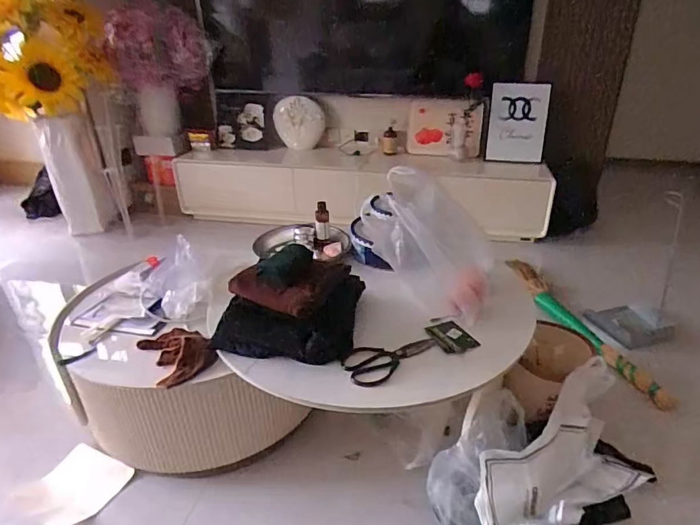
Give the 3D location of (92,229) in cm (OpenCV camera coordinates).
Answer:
(-134.0, -17.0, 249.1)

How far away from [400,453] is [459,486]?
0.713 ft

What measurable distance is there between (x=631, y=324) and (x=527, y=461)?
95.3cm

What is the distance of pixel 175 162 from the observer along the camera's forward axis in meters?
2.486

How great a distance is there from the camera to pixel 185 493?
114.7 centimetres

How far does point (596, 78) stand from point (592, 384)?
187.6 cm

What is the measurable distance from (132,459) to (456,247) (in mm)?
985

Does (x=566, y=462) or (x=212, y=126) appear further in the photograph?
(x=212, y=126)

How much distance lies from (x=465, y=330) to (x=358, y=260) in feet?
1.318

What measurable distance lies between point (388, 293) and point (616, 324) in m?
0.999

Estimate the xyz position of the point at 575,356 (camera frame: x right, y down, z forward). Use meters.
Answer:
(0.616, 0.255, 1.205)

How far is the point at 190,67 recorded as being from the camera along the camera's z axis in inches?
86.43

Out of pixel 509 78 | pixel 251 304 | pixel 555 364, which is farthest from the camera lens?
pixel 509 78

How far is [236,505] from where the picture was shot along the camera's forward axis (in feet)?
3.682

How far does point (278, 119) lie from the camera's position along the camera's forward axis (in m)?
2.458

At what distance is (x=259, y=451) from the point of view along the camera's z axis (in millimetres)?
1158

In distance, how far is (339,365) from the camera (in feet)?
2.973

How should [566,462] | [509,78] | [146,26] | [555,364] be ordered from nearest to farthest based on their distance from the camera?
[566,462] < [555,364] < [146,26] < [509,78]

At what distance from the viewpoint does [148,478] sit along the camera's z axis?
118.0cm

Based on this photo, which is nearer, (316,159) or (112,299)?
(112,299)

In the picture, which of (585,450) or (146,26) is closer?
(585,450)

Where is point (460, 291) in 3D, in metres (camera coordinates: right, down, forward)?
(0.268, 0.070, 1.083)

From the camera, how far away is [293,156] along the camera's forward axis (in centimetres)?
249.9
